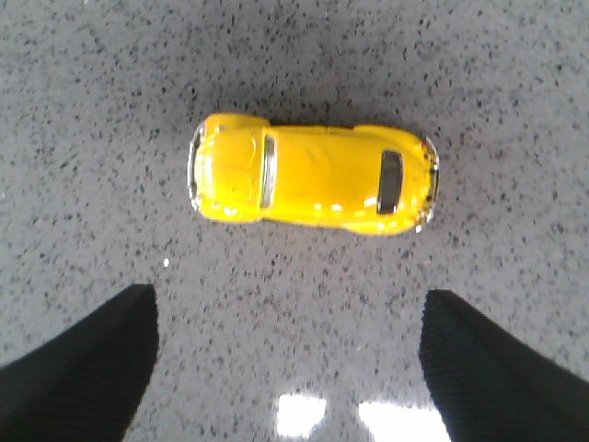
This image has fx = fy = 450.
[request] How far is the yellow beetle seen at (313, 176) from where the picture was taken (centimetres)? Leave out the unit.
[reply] 18.1
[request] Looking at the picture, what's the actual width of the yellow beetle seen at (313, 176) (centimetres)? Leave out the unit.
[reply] 4.1
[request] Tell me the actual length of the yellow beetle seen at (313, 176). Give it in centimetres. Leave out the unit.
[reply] 11.1
